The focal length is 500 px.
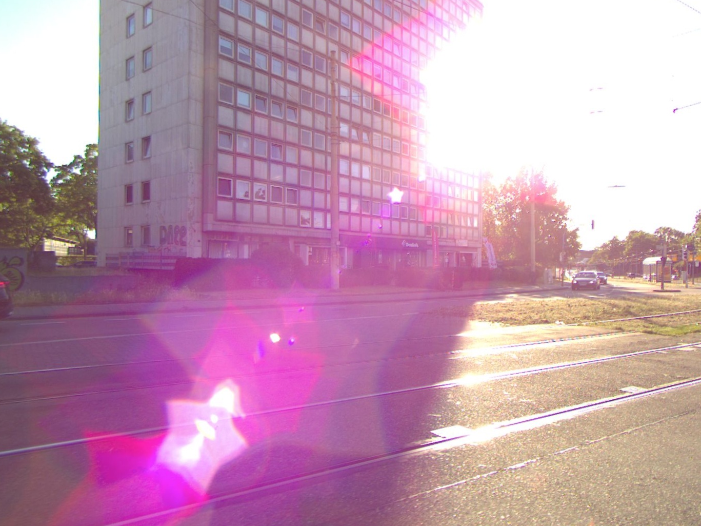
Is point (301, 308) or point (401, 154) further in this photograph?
point (401, 154)

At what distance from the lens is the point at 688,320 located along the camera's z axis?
41.8 feet

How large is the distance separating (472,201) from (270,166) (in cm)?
3051

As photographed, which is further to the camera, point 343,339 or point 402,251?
point 402,251

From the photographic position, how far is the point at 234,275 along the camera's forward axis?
953 inches

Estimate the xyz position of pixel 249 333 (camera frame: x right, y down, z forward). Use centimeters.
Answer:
(-205, 138, 1030)

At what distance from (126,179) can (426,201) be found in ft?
102

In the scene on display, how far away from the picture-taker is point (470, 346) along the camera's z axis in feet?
27.4

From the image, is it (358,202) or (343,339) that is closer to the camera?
(343,339)

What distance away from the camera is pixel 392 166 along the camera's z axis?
4666 cm

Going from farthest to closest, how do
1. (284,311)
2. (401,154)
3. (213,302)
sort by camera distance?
(401,154) > (213,302) > (284,311)

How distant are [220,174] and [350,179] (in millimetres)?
12877

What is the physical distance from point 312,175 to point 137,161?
12.5m

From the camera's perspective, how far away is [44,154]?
40854 mm

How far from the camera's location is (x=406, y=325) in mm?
11898

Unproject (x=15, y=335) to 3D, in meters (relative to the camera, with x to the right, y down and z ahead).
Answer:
(-6.72, 1.39, 10.15)

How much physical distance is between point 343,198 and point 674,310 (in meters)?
30.0

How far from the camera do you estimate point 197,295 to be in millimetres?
19171

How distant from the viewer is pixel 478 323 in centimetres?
1259

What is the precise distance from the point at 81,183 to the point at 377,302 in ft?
114

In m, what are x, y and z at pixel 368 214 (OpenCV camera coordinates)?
(1.59, -4.09, 44.11)

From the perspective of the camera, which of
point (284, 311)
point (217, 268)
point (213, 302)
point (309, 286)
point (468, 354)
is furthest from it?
point (309, 286)

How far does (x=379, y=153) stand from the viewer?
45.3 m
